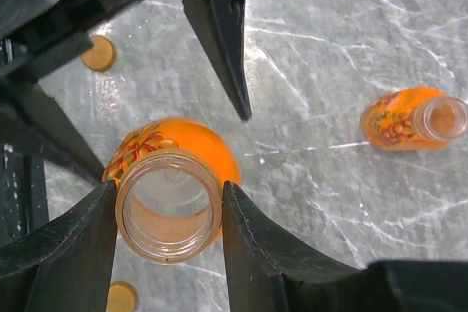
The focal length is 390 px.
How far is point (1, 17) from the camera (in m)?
0.091
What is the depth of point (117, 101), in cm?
45.9
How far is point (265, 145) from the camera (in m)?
0.448
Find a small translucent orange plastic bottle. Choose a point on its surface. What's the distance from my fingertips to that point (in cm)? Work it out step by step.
Where the fingertips would meet: at (169, 191), depth ≈ 14.9 cm
Small translucent orange plastic bottle: at (412, 119), depth ≈ 34.7 cm
Forward = object depth - fingertip depth = 34.7 - 14.9 = 19.8 cm
Right of the fingertips ≈ 20.9 cm
Down from the fingertips ≈ -3.9 cm
Straight-line distance = √(forward² + right² + down²) = √(19.8² + 20.9² + (-3.9)²) = 29.1 cm
